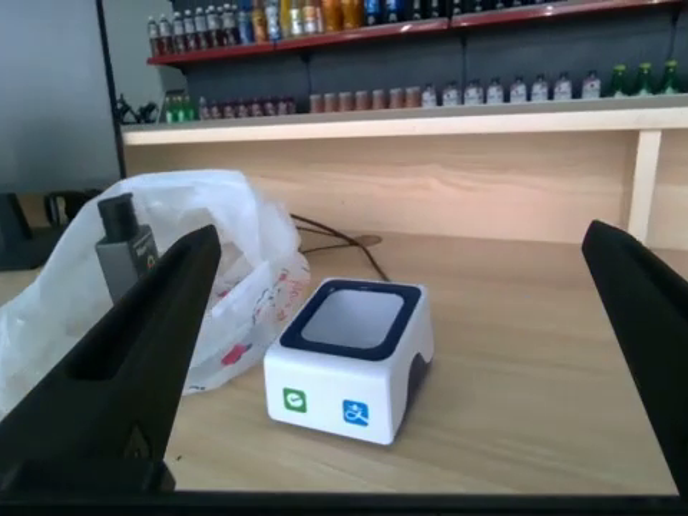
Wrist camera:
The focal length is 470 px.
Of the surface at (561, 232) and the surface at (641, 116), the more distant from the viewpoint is the surface at (561, 232).
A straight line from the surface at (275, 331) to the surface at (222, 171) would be 210 mm long.
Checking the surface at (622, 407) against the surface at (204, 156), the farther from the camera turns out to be the surface at (204, 156).
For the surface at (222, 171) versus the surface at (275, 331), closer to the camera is the surface at (275, 331).
